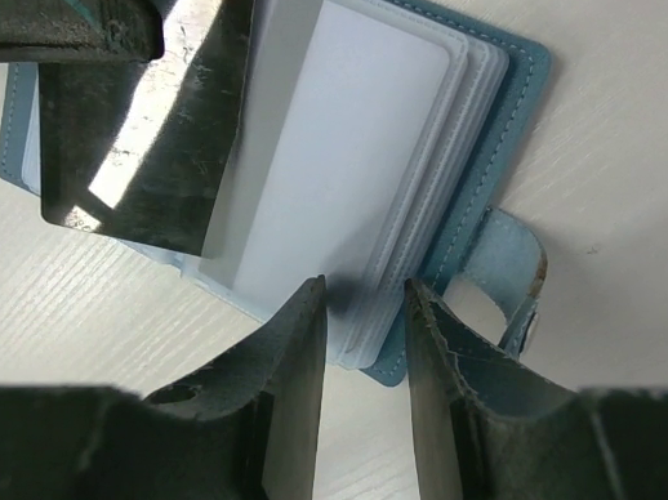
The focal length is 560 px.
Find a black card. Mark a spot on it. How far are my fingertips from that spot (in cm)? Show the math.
Where the fingertips would meet: pixel (363, 287), depth ≈ 15.0 cm
Black card: pixel (138, 120), depth ≈ 15.1 cm
Ahead = object depth − fingertip depth = 15.1 − 15.0 = 0.1 cm
Right of the fingertips ≈ -6.1 cm
Down from the fingertips ≈ -4.5 cm
Distance = √(ahead² + right² + down²) = √(0.1² + (-6.1)² + (-4.5)²) = 7.6 cm
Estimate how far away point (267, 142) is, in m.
0.148
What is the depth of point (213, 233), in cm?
16.0
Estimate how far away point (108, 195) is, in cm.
16.0
